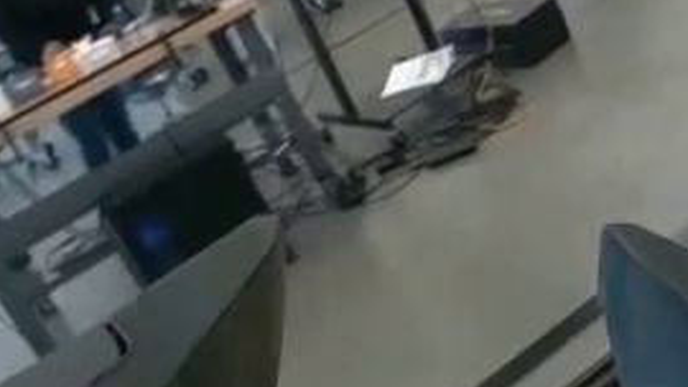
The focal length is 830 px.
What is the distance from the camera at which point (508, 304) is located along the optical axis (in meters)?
2.157

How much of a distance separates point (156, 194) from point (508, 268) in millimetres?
1113

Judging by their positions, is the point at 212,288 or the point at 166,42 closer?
the point at 212,288

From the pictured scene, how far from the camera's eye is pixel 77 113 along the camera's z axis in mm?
2919

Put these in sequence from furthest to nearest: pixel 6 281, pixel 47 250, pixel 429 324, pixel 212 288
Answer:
pixel 47 250
pixel 6 281
pixel 429 324
pixel 212 288

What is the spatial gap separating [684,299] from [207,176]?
8.691 feet

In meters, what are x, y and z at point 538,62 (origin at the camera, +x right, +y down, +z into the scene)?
(0.823, -0.555, 3.421)

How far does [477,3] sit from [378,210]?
1.563 meters

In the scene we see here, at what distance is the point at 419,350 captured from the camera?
7.071 ft

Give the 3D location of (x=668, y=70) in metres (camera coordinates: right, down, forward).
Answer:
(1.148, -0.436, 2.848)

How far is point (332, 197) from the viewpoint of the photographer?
3.108 m

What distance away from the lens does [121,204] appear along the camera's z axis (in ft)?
8.518

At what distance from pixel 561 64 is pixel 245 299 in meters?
3.407

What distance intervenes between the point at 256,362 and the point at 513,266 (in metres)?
2.256

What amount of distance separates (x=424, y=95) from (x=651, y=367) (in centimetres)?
349.1

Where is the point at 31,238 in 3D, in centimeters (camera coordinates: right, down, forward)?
(-99.6, 13.7, 269.3)

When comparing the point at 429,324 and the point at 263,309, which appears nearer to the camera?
the point at 263,309

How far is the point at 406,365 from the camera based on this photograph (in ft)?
6.974

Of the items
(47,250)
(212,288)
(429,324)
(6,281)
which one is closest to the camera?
(212,288)

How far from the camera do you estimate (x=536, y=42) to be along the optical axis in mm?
3394

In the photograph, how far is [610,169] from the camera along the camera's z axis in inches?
97.33

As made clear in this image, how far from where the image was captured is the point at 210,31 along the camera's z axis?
285.7cm
